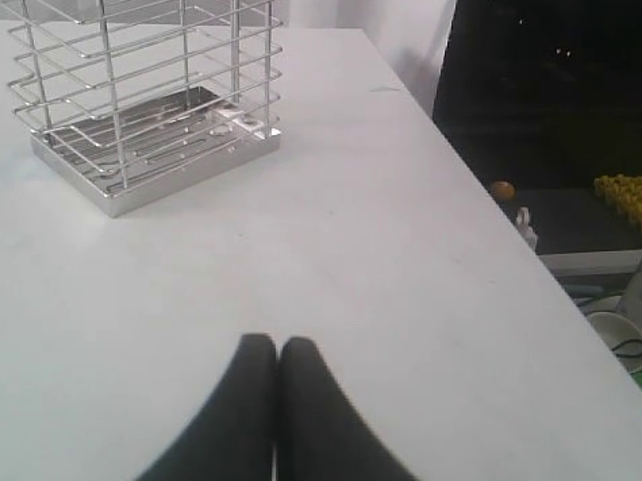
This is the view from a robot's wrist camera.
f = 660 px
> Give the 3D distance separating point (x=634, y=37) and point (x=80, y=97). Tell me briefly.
Estimated: 199.7 cm.
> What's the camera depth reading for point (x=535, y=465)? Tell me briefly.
Somewhere near 29.7 cm.
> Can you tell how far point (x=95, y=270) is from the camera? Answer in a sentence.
Point (x=95, y=270) sits about 36.9 cm away.
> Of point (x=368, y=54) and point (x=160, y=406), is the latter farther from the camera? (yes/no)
No.
